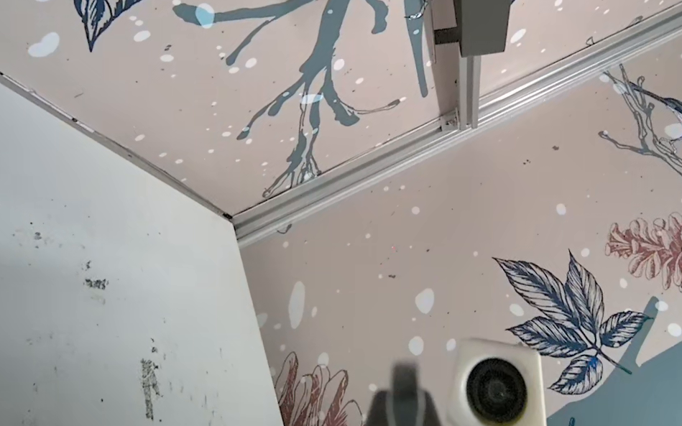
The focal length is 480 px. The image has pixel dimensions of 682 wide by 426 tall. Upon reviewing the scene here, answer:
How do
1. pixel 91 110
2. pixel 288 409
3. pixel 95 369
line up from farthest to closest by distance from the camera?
pixel 288 409 > pixel 91 110 > pixel 95 369

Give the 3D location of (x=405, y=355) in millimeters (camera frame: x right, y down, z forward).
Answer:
(101, 191, 752)

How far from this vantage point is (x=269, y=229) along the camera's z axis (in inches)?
33.62

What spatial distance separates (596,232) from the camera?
0.717 metres

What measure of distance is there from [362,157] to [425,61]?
21.6 centimetres

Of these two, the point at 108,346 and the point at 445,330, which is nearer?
the point at 108,346

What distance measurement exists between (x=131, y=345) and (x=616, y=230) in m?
0.650

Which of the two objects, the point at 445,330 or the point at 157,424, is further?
the point at 445,330

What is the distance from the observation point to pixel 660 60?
755 millimetres

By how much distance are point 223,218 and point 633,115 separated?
0.678m

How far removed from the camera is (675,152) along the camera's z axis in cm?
71.2

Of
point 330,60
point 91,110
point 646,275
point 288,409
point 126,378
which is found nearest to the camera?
point 126,378

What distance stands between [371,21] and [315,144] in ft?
0.778

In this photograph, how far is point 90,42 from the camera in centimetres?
45.1

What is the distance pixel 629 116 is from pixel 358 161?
46.2 cm

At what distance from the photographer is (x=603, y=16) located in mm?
709

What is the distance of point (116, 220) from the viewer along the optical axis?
490 millimetres

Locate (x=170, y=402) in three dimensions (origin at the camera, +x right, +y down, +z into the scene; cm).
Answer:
(-14.3, 14.9, 47.3)

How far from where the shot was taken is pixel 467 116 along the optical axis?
0.750m

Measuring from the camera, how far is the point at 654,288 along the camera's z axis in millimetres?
676

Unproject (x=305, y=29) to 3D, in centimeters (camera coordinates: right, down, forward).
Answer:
(-3.8, -19.4, 53.0)

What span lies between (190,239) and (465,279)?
40.0 centimetres
